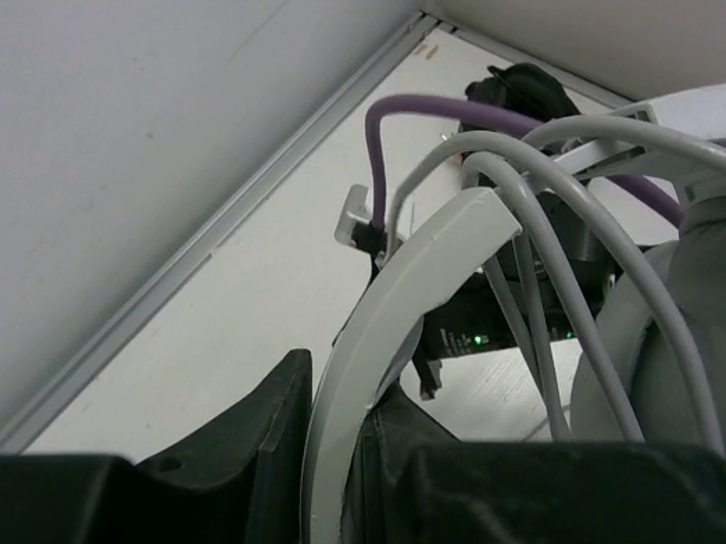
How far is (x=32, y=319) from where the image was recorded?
24.43 inches

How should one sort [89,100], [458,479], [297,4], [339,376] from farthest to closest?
[297,4], [89,100], [339,376], [458,479]

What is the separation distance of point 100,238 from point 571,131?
0.629m

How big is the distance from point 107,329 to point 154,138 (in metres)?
0.250

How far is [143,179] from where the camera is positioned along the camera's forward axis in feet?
2.121

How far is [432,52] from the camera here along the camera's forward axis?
0.819 metres

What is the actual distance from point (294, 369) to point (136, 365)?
0.589 m

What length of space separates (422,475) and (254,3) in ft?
2.317

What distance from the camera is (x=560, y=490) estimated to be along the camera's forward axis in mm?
32

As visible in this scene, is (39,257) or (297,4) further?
(297,4)

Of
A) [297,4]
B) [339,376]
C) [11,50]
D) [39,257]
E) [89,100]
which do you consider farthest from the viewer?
[297,4]

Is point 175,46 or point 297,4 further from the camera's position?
point 297,4

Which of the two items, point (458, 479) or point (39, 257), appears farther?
point (39, 257)

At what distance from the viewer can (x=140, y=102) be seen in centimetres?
59.3

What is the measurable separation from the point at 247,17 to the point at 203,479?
26.66 inches

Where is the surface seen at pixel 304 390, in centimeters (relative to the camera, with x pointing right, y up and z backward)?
(-1.3, -2.6, -11.7)

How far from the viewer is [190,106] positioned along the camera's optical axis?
648 mm

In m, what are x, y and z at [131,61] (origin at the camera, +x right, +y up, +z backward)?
(-0.238, 0.216, -0.562)

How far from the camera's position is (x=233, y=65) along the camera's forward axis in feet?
2.187

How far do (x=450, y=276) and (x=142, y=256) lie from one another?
0.677 m

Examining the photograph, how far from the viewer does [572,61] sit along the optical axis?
2.685 feet

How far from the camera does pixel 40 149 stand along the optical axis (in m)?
0.532

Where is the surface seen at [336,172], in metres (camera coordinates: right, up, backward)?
(-0.036, 0.133, -0.739)
